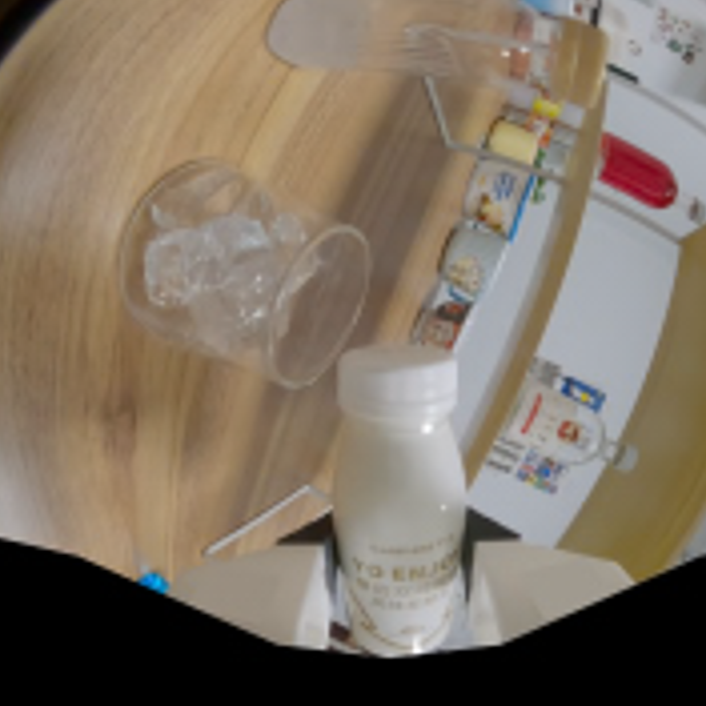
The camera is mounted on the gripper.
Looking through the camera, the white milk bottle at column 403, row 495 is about 0.095 meters away.
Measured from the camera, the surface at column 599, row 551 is 0.218 meters away.
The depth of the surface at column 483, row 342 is 1.911 meters.
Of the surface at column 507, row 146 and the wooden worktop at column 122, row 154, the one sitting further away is the surface at column 507, row 146.
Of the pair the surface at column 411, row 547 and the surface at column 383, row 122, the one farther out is the surface at column 383, row 122.
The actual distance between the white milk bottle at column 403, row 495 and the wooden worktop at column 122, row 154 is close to 0.153 meters.
